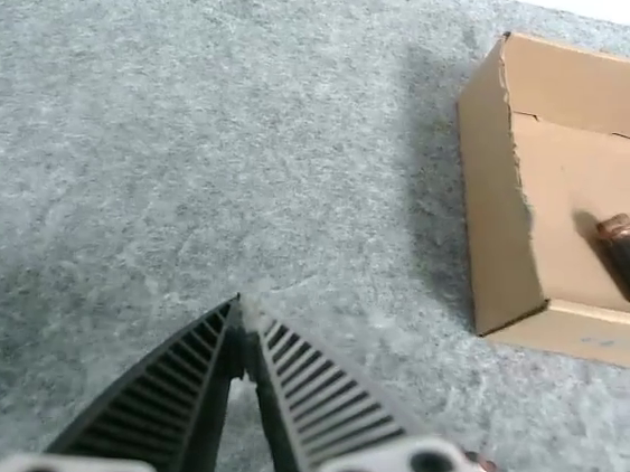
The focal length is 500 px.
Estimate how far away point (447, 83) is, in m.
0.31
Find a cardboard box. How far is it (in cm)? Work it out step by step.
Pixel: (496, 194)
Endpoints: (543, 39), (543, 350)
Size in the image = 350 - 39 = 311 px
Physical size ≈ 15.6 cm
Depth = focal length × physical size / size in the image = 500 × 15.6 / 311 = 25.1 cm
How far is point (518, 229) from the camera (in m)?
0.21
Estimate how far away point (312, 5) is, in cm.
32.0
